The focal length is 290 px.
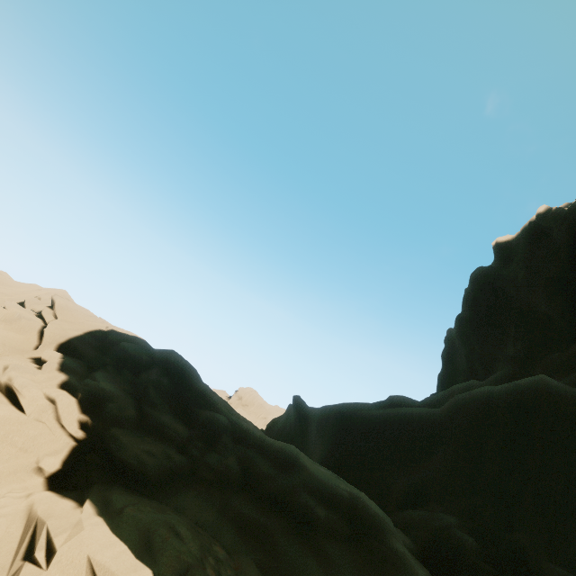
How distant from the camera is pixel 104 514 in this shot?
5.54 m

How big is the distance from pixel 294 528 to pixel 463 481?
7.80m

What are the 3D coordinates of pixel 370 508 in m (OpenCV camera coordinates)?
(2.45, 6.55, 8.57)

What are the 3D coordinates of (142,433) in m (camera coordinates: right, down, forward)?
(-4.16, 4.16, 8.24)

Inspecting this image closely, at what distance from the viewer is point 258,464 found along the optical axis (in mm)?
9484

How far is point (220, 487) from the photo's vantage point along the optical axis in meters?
8.44

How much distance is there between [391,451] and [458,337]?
51.5 feet

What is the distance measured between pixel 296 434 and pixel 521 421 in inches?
669

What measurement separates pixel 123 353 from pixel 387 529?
10.3 m

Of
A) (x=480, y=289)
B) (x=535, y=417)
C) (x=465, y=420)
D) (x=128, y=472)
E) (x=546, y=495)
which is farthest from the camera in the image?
(x=480, y=289)

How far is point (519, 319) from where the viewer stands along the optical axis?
63.3 feet

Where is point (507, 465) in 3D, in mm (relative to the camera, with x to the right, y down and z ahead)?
(8192, 6644, 10766)

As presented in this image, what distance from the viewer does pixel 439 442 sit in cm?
1352

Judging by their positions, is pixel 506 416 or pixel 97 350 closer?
pixel 97 350

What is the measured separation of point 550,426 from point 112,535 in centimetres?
1438

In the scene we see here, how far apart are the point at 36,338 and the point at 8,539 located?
6.36 metres

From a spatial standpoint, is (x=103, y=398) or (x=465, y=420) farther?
(x=465, y=420)

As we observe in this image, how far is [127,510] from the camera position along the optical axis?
5832 mm

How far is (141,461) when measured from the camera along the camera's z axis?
728 centimetres

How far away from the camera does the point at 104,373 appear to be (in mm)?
9289

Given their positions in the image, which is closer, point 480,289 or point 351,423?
point 351,423

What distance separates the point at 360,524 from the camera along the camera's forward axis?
830cm

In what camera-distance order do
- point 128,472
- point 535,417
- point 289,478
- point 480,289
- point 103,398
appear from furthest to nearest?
point 480,289 → point 535,417 → point 289,478 → point 103,398 → point 128,472
